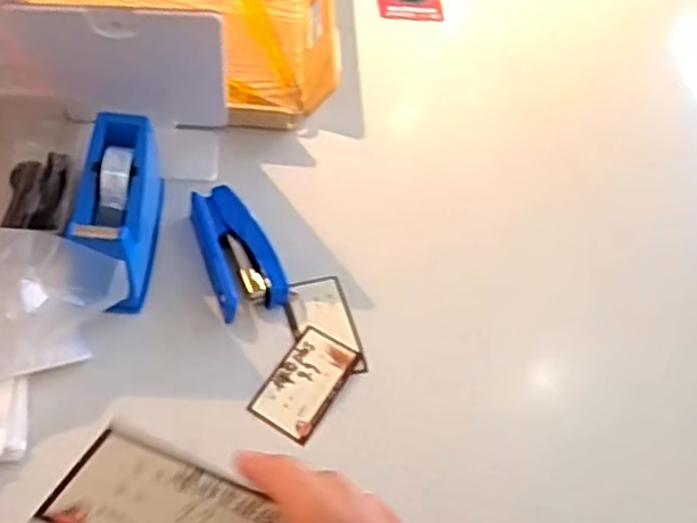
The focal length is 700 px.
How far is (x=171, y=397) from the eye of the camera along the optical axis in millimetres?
490

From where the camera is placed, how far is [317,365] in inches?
20.78

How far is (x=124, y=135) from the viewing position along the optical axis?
520mm

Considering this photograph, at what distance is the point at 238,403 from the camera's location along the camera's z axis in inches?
19.67

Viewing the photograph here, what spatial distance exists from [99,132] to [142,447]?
0.361 m

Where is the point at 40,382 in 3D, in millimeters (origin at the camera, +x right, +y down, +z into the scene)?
(-222, 87, 470)

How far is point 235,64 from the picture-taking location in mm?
707

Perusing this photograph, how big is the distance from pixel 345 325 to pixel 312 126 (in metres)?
0.226

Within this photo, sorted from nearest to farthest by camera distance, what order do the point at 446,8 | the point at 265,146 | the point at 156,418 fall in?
the point at 156,418
the point at 265,146
the point at 446,8

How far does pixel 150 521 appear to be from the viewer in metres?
0.232

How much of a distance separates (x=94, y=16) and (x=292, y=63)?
294 millimetres

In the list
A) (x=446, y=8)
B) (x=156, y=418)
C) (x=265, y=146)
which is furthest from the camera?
(x=446, y=8)

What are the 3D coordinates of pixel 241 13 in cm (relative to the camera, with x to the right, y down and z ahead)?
(-11.7, -25.9, 75.4)

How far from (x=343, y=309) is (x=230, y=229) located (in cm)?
11.2

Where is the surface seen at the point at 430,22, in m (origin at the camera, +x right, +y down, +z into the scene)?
(0.085, -0.267, 0.845)

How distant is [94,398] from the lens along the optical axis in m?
0.476

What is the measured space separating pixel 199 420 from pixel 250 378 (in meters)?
0.050

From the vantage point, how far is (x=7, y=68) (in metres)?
0.532

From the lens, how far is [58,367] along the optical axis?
47.7 centimetres

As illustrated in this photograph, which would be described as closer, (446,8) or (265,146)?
(265,146)

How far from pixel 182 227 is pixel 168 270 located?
0.047 meters

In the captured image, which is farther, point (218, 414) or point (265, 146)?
point (265, 146)
